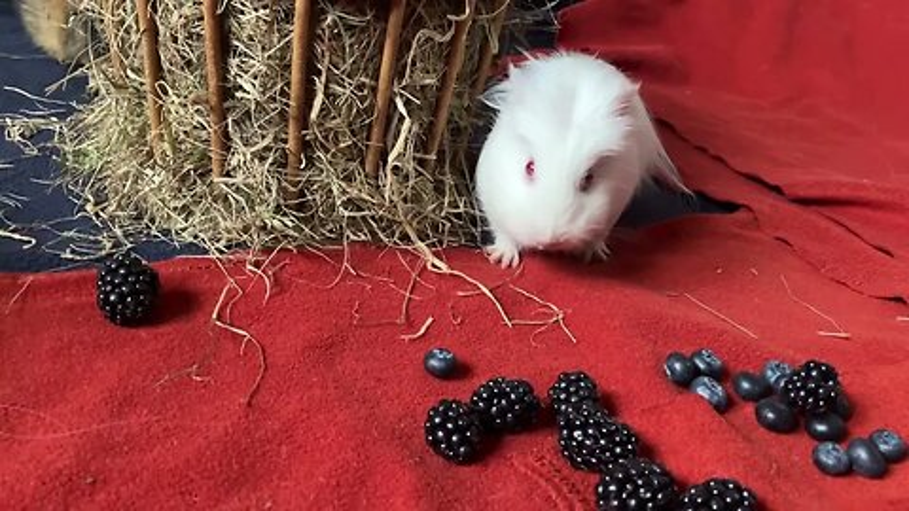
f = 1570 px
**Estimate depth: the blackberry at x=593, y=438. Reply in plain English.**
The blackberry at x=593, y=438 sits about 58.3cm away.

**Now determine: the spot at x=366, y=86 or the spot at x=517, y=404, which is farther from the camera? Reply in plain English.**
The spot at x=366, y=86 is farther.

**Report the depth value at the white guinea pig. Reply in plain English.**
Somewhere near 68.2cm.

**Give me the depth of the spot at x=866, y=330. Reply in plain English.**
I'd estimate 71.4cm.

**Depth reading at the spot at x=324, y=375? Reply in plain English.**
I'd say 62.7cm.

